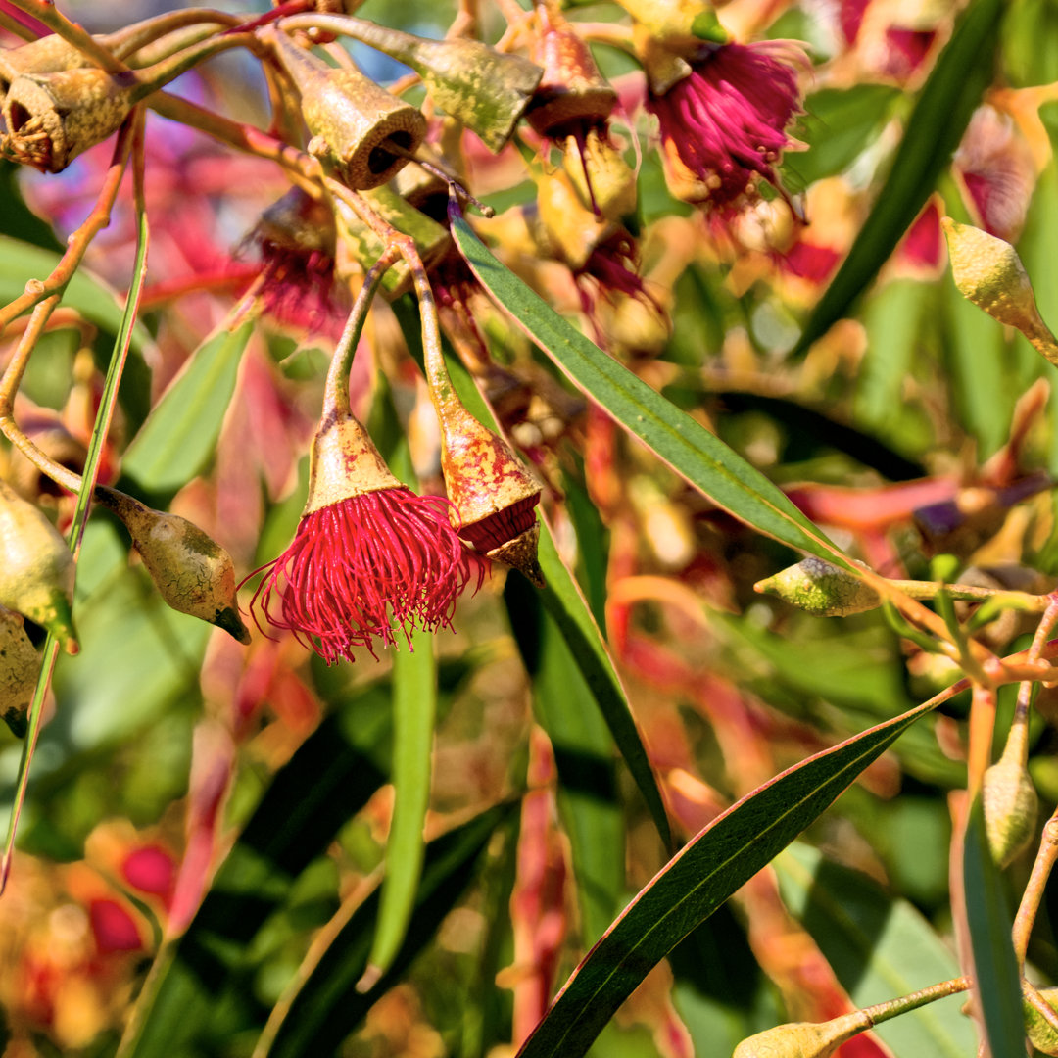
| the yellow-green bud cap seen at (820, 590) distance from viewpoint | 20 centimeters |
| the green leaf seen at (579, 636) distance from viewpoint | 23 centimeters |
| the unopened bud seen at (456, 74) distance from viewpoint | 20 centimeters |
| the yellow gum nut seen at (181, 563) distance from viewpoint | 20 centimeters |
| the unopened bud seen at (456, 74) distance from the yellow gum nut seen at (181, 563) | 7 centimeters |
| the yellow gum nut seen at (181, 563) span | 3 centimeters |
